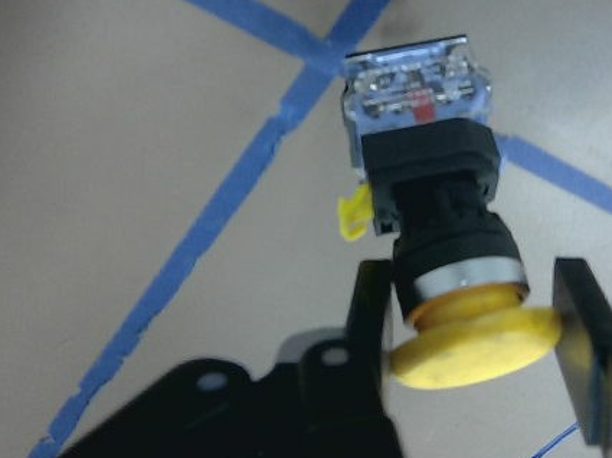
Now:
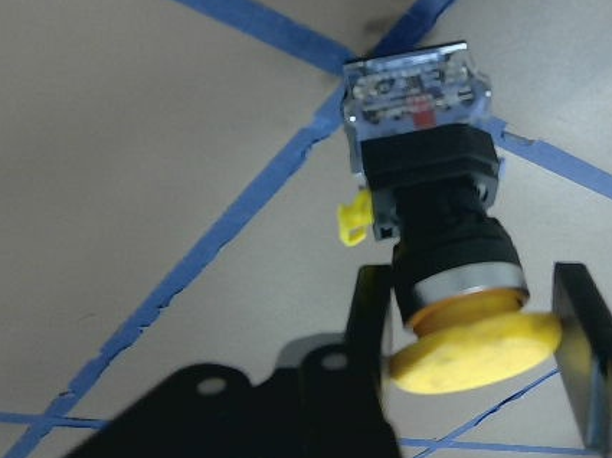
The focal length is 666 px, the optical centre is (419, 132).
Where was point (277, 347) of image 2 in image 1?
hidden
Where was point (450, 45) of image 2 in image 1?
moved
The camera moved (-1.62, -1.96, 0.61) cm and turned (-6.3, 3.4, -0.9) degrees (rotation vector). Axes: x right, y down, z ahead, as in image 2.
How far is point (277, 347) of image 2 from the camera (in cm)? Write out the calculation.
In image 1: hidden, so can't triangulate
Depth ≈ 27.0 cm
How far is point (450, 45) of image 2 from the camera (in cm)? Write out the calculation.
In image 1: it moved, so can't triangulate
Depth ≈ 17.0 cm
